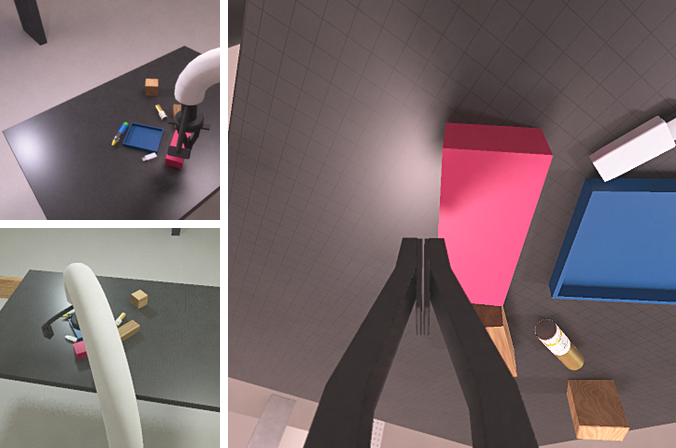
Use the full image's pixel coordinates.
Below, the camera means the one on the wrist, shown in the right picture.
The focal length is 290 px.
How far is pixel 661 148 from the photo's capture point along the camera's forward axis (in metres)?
0.156

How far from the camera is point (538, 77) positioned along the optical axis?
143mm

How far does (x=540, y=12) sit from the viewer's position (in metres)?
0.126

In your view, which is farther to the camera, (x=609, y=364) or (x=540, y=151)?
(x=609, y=364)

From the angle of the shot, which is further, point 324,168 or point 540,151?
point 324,168

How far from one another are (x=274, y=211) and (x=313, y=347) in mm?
231

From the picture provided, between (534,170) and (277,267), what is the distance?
23.6cm

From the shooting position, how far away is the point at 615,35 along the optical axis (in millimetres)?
131

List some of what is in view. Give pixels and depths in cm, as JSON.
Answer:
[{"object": "block", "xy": [489, 202], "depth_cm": 15.6}, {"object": "tray", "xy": [647, 243], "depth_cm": 20.7}, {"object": "battery", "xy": [559, 343], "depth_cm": 27.3}, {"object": "plug", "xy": [643, 143], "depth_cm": 15.4}]

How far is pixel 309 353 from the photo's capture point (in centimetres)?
37.1

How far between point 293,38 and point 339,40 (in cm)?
2.3

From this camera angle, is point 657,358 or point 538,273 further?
point 657,358

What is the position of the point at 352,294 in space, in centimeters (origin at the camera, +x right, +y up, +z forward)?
(-9.7, -6.9, 27.4)

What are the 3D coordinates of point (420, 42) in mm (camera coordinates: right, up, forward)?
(-15, 85, 134)

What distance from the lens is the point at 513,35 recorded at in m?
0.131

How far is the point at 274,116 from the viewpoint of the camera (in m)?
0.159

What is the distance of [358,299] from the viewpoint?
28.0 centimetres

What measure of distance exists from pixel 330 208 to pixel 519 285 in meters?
0.165
